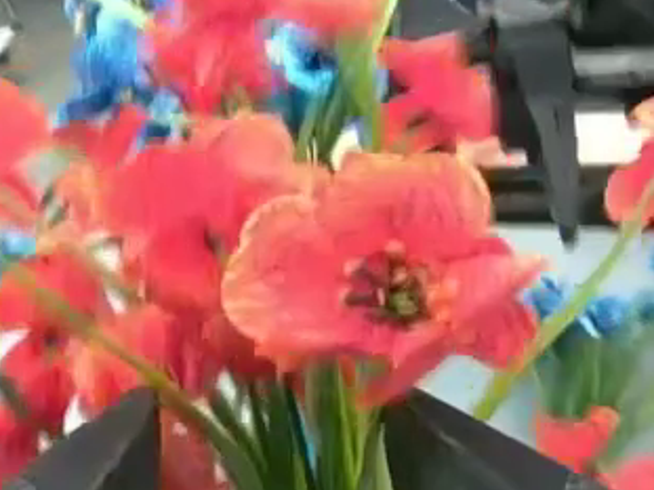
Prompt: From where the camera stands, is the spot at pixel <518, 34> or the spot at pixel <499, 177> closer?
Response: spot at pixel <518, 34>

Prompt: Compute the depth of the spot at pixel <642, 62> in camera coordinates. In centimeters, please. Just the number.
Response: 27.9

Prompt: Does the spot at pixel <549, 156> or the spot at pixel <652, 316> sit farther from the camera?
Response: spot at pixel <652, 316>

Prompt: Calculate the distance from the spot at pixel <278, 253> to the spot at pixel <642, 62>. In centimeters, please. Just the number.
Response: 22.6

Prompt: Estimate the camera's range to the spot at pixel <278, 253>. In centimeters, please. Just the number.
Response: 10.1

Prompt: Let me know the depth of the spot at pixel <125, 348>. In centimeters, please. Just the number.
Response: 11.4

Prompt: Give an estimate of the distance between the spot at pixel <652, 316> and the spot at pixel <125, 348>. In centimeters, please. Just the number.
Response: 40.4

